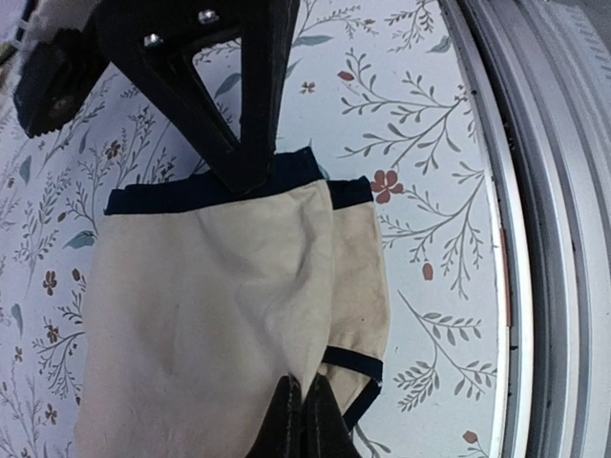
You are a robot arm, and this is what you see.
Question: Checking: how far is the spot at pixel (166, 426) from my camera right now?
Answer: The camera is 12.7 centimetres from the spot at pixel (166, 426).

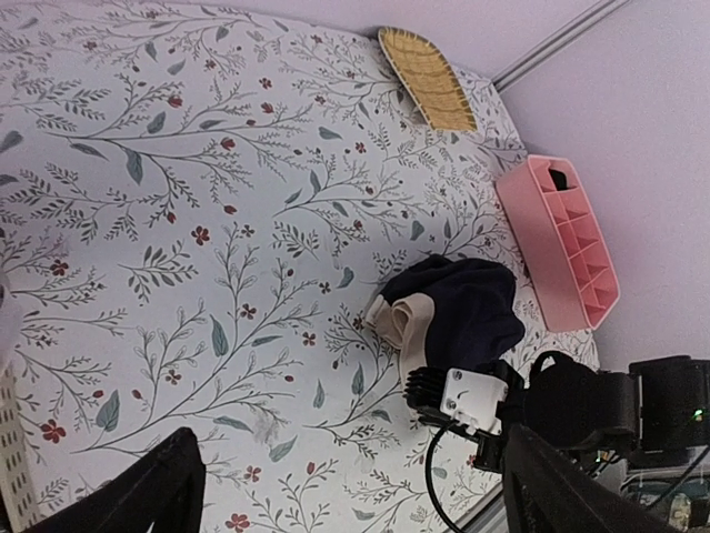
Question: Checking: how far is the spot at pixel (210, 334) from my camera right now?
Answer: The camera is 29.4 centimetres from the spot at pixel (210, 334).

